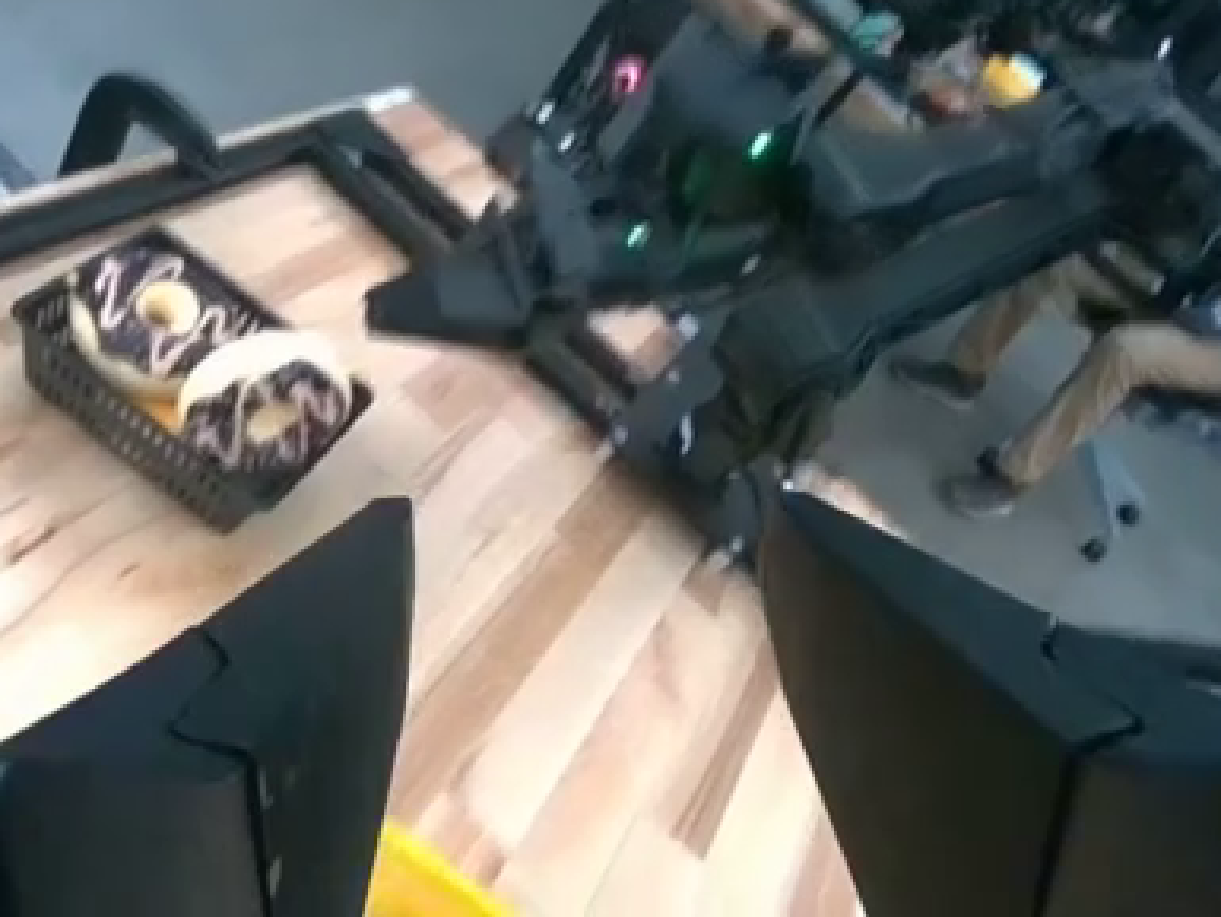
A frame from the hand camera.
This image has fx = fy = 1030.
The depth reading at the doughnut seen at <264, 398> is 19.7 inches.
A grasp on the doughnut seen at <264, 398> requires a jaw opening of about 3.5 inches.
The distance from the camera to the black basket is 19.8 inches.
